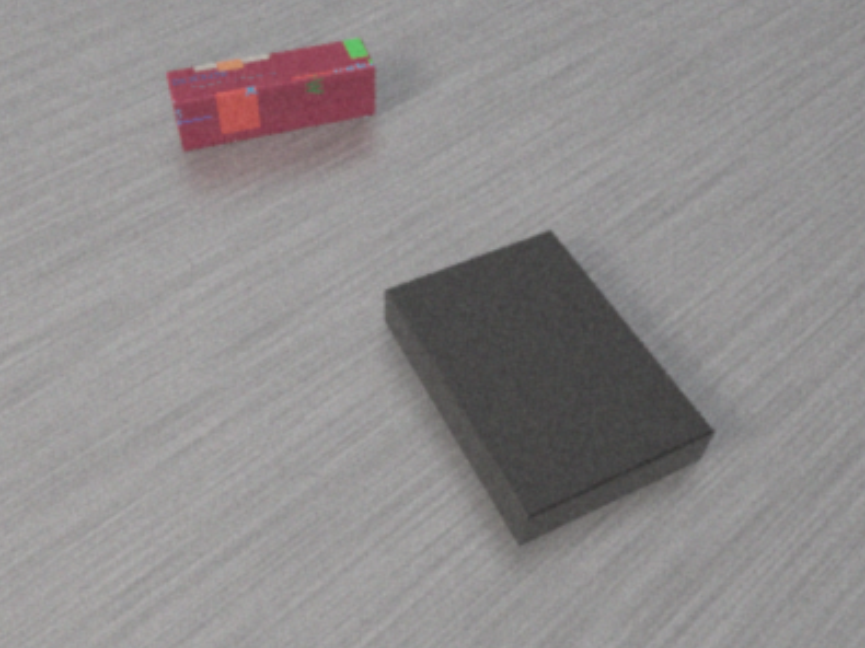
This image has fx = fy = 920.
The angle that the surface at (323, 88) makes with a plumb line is 1°.
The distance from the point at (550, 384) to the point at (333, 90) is 0.141 meters.
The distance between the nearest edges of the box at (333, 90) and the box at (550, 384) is 0.089 meters.
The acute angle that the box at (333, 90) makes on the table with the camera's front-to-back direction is 66°.
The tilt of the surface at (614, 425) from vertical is 90°.
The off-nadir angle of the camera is 37°.
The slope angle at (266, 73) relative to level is 1°.
